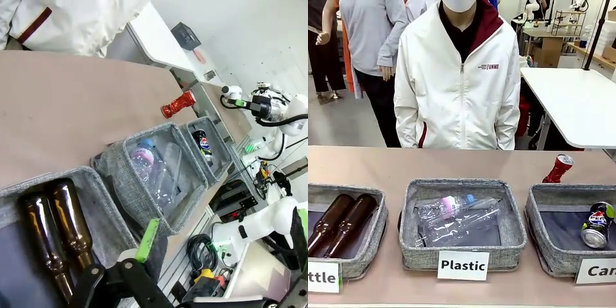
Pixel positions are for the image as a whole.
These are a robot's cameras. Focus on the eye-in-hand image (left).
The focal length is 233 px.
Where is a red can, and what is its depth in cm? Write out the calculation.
Location: (177, 104)
Endpoints: (161, 112), (193, 96)
Apparent size = sqrt((193 - 161)**2 + (112 - 96)**2) = 36 px
True size ~ 13.0 cm
Distance = focal length * true size / apparent size = 233 * 13.0 / 36 = 84.1 cm
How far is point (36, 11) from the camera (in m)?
0.43
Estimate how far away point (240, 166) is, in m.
2.04
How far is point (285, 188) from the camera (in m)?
2.90
